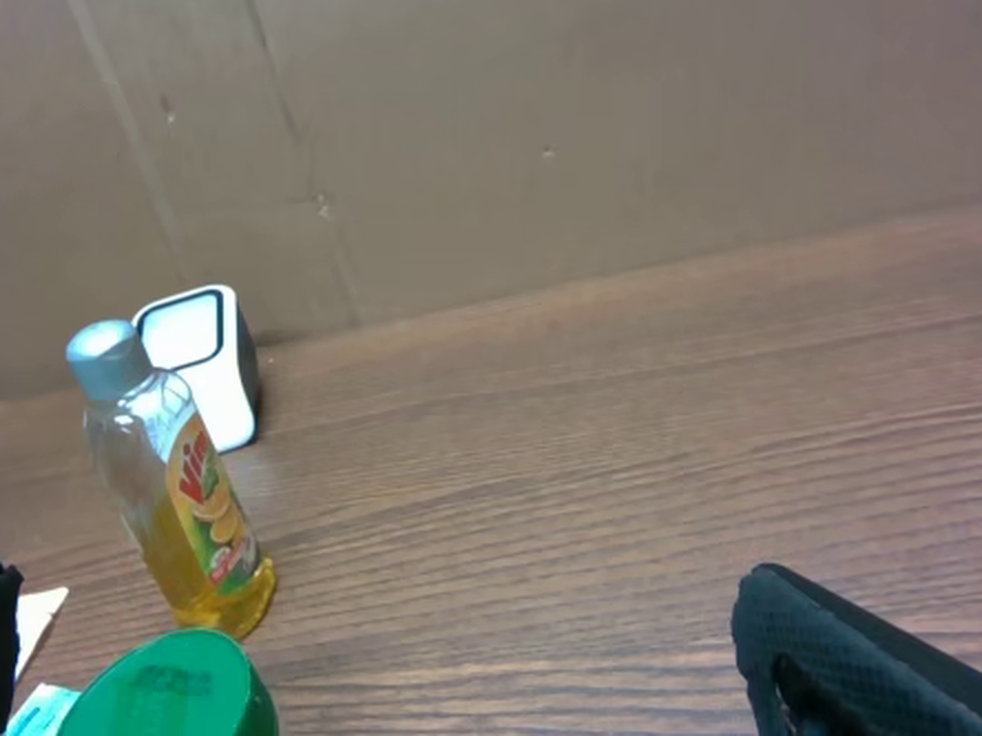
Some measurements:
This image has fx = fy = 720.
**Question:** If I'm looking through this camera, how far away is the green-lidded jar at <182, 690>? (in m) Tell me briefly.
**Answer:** The z-distance from the camera to the green-lidded jar at <182, 690> is 0.226m.

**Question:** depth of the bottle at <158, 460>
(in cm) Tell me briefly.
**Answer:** Looking through the camera, the bottle at <158, 460> is about 31.5cm away.

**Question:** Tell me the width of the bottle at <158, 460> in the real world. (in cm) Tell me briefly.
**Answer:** The span of the bottle at <158, 460> from edge to edge is 4.8cm.

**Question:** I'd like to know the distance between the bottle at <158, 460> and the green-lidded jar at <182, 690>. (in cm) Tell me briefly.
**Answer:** Going straight from the bottle at <158, 460> to the green-lidded jar at <182, 690> covers 11.2cm.

